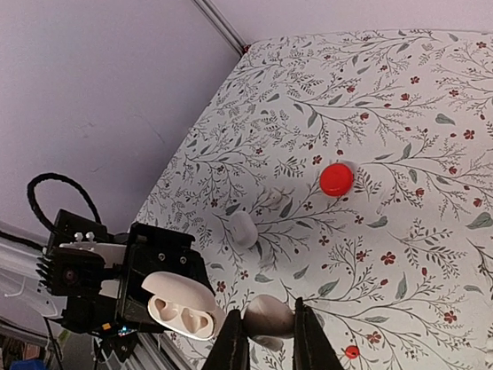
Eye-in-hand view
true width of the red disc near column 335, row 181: 5 centimetres
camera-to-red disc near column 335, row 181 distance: 41 centimetres
